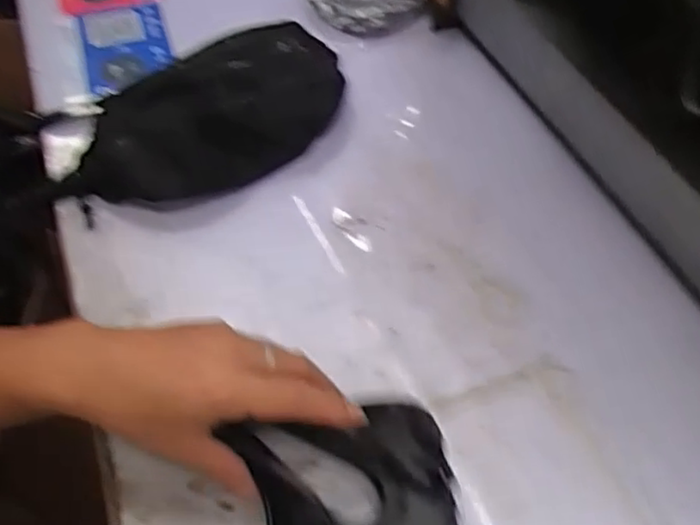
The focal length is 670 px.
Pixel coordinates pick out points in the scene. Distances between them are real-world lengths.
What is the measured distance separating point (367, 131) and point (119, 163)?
23.9 cm

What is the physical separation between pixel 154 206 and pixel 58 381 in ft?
0.787

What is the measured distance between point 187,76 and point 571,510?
467 millimetres

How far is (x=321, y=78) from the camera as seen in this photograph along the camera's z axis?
0.658 meters

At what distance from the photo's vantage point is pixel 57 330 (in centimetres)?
42.3

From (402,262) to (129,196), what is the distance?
0.254 metres

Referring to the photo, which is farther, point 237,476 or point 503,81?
point 503,81

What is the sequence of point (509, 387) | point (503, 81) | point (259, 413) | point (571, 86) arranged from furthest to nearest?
1. point (503, 81)
2. point (571, 86)
3. point (509, 387)
4. point (259, 413)

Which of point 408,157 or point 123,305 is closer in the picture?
point 123,305

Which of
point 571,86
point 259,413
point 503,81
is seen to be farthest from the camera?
point 503,81

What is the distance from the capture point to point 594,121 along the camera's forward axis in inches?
24.29

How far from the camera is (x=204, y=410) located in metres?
0.392

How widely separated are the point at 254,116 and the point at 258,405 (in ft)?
0.966

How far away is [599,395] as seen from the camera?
50.0 cm

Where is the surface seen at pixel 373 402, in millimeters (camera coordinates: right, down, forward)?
(16, 94, 454)

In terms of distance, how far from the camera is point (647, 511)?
448 millimetres

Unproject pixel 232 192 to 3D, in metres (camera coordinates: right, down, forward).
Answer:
(-0.108, -0.064, 0.618)

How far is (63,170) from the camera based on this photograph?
646 mm

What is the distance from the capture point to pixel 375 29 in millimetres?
761

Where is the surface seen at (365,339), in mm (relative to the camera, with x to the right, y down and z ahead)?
(13, 61, 533)

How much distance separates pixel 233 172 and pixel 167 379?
266 mm

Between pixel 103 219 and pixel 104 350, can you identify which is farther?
pixel 103 219

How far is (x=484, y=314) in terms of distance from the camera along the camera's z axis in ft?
1.795
